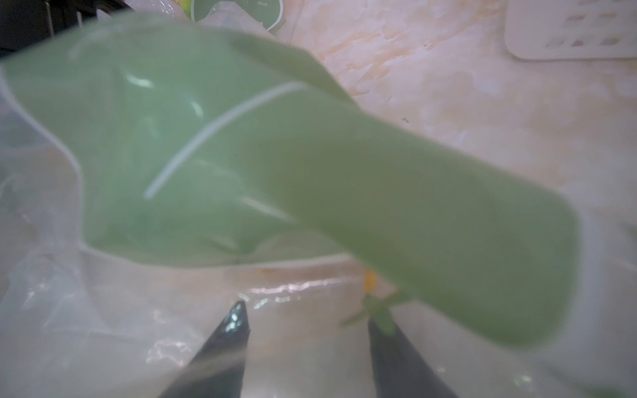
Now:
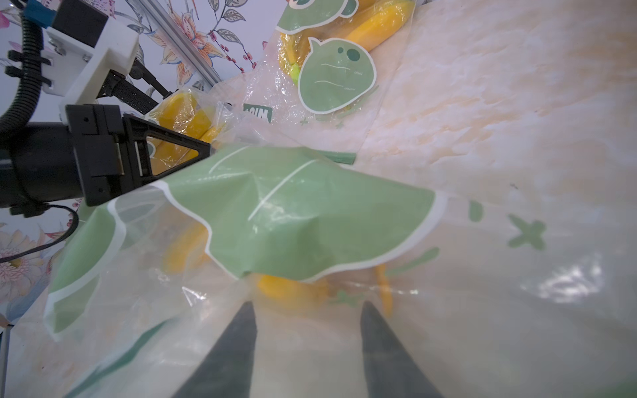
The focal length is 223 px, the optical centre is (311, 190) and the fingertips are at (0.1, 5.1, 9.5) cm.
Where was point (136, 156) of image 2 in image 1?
out of view
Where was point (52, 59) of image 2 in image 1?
out of view
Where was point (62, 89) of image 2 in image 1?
out of view
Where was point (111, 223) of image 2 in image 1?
out of view
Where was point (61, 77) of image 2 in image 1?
out of view
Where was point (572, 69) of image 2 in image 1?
[454, 2]
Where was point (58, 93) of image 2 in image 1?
out of view
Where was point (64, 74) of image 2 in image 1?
out of view
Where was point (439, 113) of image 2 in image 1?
[345, 51]
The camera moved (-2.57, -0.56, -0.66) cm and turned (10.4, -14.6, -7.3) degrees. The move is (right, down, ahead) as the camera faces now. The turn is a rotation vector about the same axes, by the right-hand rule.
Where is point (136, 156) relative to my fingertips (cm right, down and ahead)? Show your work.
In image 1: out of view, so can't triangulate
Estimated depth ≈ 17.5 cm
Right of the camera ≈ -13.8 cm
Down from the camera ≈ -2.5 cm
Offset = (right, down, depth) - fingertips = (-13.8, -2.5, 17.5) - (0.1, 5.1, 9.5) = (-13.9, -7.6, 8.0) cm
If I closed now, would that point be between the fingertips? no
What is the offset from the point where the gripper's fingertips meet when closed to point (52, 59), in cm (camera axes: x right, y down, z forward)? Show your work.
In image 1: out of view, so can't triangulate
Estimated depth ≈ 16.7 cm
Right of the camera ≈ -19.5 cm
Down from the camera ≈ -9.2 cm
Offset = (right, down, depth) - fingertips = (-19.5, -9.2, 16.7) - (0.1, 5.1, 9.5) = (-19.6, -14.3, 7.2) cm
If I closed now, would that point be between the fingertips? no
